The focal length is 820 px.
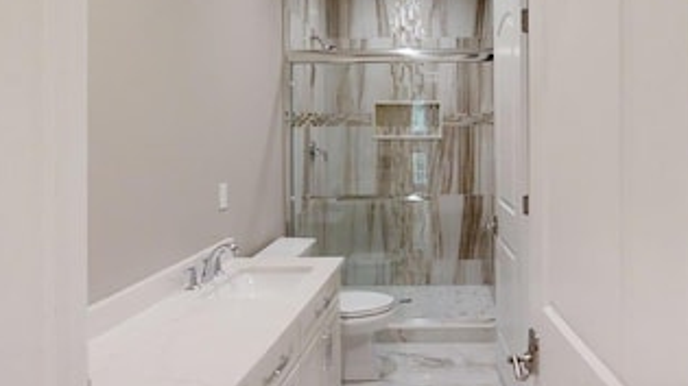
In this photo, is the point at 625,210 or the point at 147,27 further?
the point at 147,27

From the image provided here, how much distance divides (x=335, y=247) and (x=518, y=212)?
2373 millimetres

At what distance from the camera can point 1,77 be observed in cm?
69

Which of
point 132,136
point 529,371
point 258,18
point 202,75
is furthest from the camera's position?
point 258,18

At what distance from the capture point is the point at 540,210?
164 cm

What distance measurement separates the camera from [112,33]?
2.50 metres

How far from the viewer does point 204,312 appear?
2696 mm

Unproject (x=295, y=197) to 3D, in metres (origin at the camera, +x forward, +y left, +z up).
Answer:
(5.27, 0.29, -0.03)

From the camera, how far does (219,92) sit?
367 cm

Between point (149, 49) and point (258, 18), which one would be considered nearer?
point (149, 49)

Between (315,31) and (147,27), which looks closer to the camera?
(147,27)

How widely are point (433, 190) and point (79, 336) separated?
4975 mm

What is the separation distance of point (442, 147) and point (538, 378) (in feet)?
13.8

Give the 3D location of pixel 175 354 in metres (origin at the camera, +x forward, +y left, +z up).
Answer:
(2.11, 0.42, -0.41)

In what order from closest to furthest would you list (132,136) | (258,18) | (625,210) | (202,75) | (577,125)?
(625,210) → (577,125) → (132,136) → (202,75) → (258,18)

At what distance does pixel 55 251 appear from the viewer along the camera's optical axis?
765 millimetres

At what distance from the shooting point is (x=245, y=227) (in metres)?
4.06

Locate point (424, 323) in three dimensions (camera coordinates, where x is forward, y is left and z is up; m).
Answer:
(5.23, -0.52, -0.85)

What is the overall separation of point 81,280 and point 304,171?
15.1ft

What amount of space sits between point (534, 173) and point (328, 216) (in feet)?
12.7

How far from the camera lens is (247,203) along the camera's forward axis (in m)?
4.13

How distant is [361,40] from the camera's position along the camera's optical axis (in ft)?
20.6

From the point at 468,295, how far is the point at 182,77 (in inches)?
122
